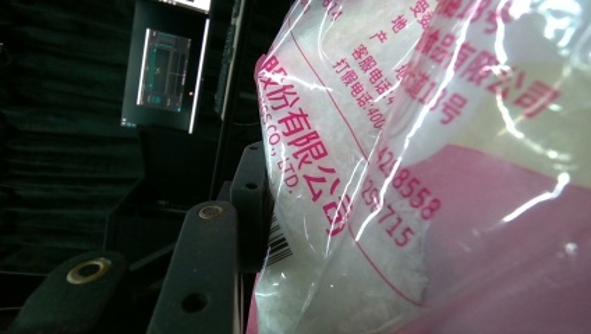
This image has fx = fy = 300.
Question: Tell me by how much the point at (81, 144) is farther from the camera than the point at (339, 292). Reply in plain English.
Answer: The point at (81, 144) is more remote from the camera than the point at (339, 292) by 1.97m.

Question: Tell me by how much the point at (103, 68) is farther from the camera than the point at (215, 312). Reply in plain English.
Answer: The point at (103, 68) is more remote from the camera than the point at (215, 312) by 1.91m.

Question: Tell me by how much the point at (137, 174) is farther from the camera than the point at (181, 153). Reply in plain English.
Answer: The point at (137, 174) is more remote from the camera than the point at (181, 153) by 0.34m.

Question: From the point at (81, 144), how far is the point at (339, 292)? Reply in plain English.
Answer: Going straight from the point at (81, 144) to the point at (339, 292) covers 2.46m.

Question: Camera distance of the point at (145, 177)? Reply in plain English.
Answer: The range from the camera to the point at (145, 177) is 1.85m.

